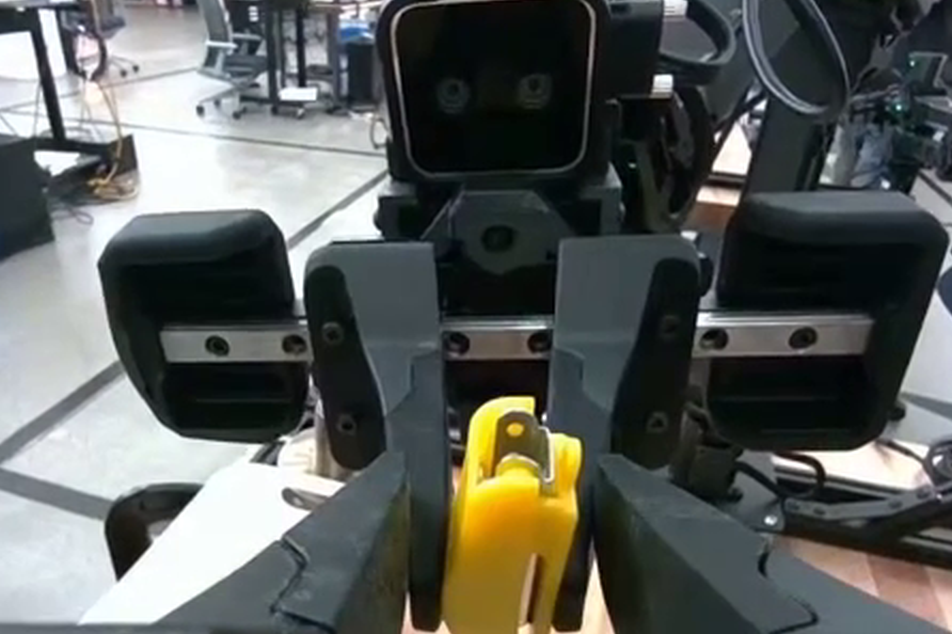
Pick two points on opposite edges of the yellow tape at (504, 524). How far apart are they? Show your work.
Actual size ≈ 1.8 cm
Opposite edges: (451, 520), (578, 534)
Size in the image = √((578 − 451)² + (534 − 520)²) = 128 px
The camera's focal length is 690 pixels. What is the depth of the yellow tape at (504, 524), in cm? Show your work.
Distance from the camera = focal length × actual size ÷ size in the image = 690 × 1.8 ÷ 128 = 9.7 cm
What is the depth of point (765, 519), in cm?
57.7
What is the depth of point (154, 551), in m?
0.440
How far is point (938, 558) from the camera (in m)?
0.567
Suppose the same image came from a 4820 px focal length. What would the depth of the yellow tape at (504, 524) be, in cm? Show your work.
Distance from the camera = focal length × actual size ÷ size in the image = 4820 × 1.8 ÷ 128 = 67.8 cm
